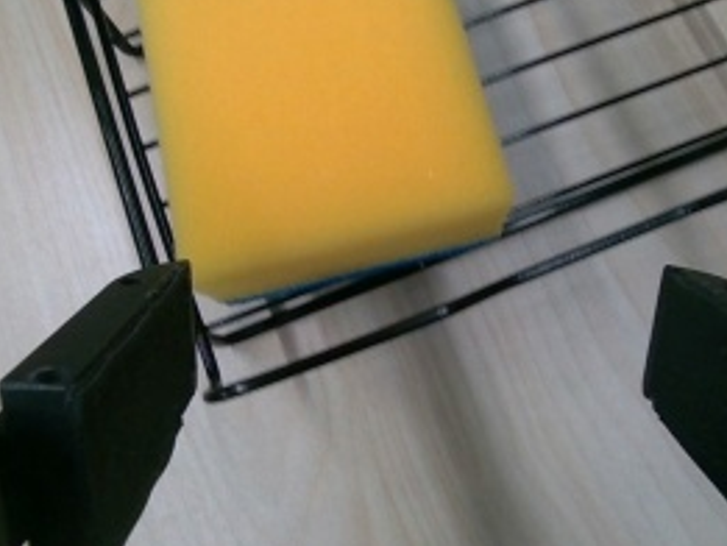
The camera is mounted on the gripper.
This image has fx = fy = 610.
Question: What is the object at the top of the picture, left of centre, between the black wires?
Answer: A yellow sponge

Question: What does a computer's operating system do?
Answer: It manages the computer's hardware and lets other programs run on it.

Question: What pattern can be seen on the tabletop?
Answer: The tabletop has a pale wood-grain pattern.

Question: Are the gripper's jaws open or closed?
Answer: Wide open

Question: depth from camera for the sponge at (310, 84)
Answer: 128 mm, roughly.

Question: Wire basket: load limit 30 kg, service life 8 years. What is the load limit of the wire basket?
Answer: The wire basket's load limit is 30 kg.

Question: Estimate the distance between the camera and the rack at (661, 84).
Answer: Its depth is about 192 mm.

